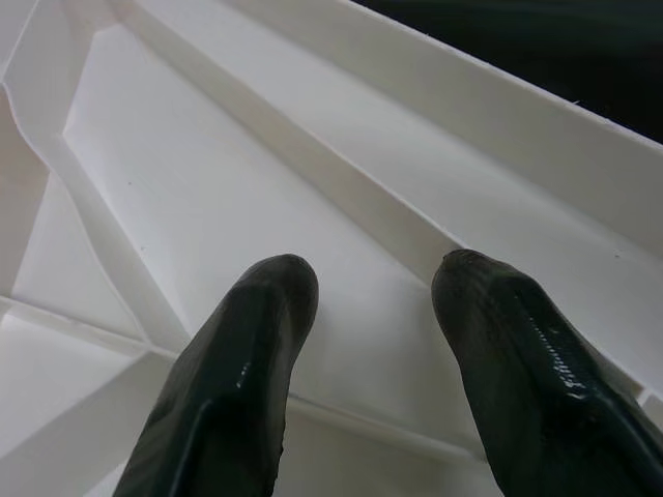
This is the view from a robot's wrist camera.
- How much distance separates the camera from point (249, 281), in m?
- It's about 0.082 m away.
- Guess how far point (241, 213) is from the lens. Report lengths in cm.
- Looks like 14.5 cm.
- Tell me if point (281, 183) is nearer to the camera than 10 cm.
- No.
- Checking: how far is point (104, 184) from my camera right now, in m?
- 0.159 m, roughly.
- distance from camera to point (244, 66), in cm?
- 15.8 cm or so.
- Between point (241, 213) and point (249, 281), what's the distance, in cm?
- Just about 6.8 cm.
